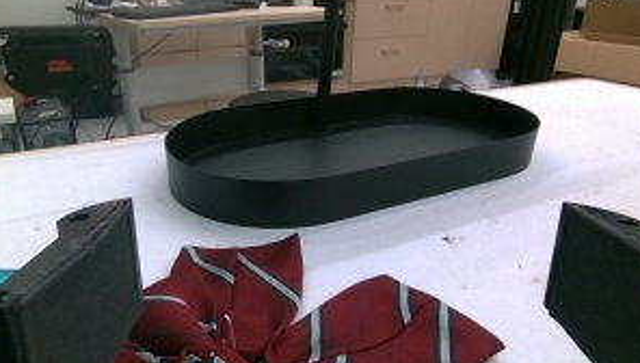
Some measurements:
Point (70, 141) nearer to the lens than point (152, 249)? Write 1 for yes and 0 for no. 0
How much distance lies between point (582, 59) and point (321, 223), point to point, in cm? 199 centimetres
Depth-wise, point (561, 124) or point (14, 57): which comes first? Point (561, 124)
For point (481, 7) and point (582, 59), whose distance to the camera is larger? Point (481, 7)
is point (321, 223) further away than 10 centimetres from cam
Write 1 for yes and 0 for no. 1
